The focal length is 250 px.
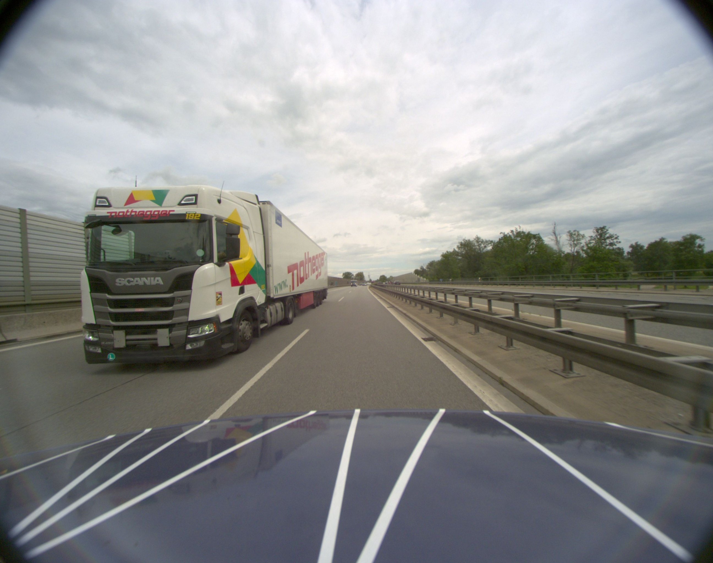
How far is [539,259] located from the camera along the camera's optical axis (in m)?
51.9

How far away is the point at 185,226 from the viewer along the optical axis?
14.7 feet

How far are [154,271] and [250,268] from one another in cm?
189

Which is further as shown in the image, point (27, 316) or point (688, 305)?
point (688, 305)

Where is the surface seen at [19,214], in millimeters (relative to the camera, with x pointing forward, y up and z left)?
(8601, 2413, 11616)

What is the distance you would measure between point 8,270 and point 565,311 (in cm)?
1604

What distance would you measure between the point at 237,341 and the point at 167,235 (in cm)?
327

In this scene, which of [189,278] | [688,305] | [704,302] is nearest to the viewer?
[189,278]

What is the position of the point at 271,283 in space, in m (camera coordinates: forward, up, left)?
(7.42, 0.01, 2.55)

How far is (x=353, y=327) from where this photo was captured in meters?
8.98

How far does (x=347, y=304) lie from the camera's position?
17995 millimetres

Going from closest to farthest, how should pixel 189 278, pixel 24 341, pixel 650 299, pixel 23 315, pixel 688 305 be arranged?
pixel 189 278, pixel 24 341, pixel 23 315, pixel 688 305, pixel 650 299

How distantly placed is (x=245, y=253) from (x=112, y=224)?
2.32 metres

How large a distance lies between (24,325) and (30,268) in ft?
8.68

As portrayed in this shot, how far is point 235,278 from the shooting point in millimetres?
5315

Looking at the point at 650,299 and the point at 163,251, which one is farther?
the point at 650,299

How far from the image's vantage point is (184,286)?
4.45m

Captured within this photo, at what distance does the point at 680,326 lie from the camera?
3.36m

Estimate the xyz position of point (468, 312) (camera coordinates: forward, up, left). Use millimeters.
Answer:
(9081, -1007, -4017)

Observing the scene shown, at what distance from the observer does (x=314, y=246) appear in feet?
48.5

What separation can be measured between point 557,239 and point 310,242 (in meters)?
93.6

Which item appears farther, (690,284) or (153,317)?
(690,284)

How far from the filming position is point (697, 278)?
44.1 ft
